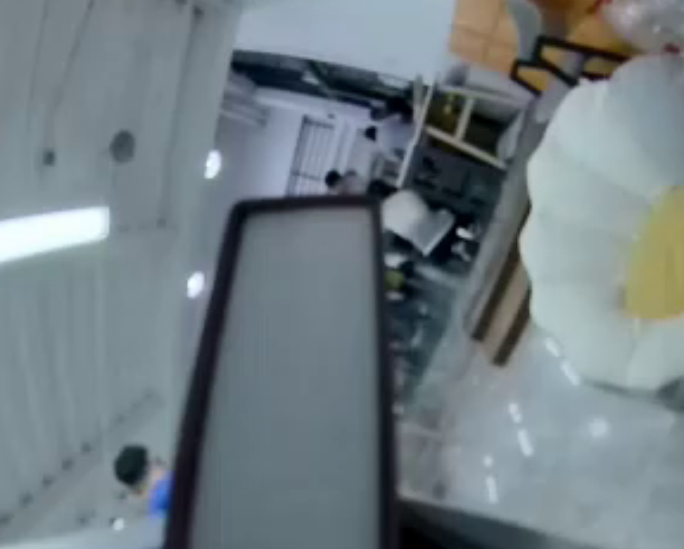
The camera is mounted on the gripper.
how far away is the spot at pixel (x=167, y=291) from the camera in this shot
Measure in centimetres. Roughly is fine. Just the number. 294
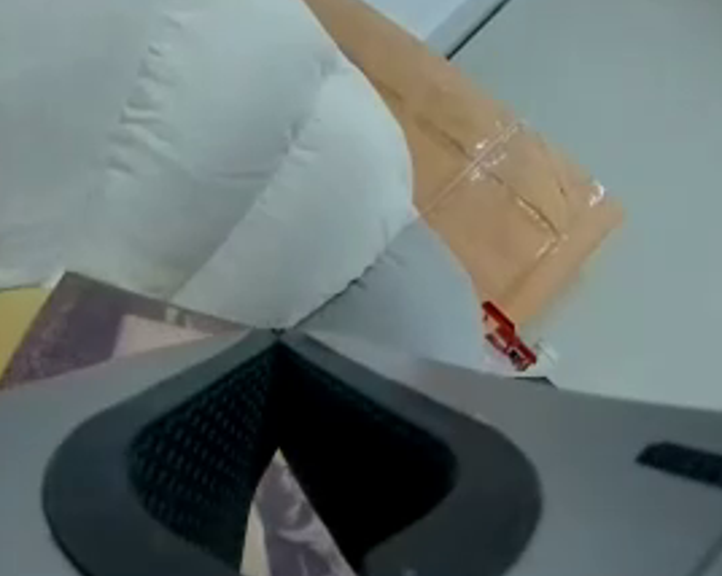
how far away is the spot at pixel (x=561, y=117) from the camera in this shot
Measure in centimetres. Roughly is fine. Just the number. 129
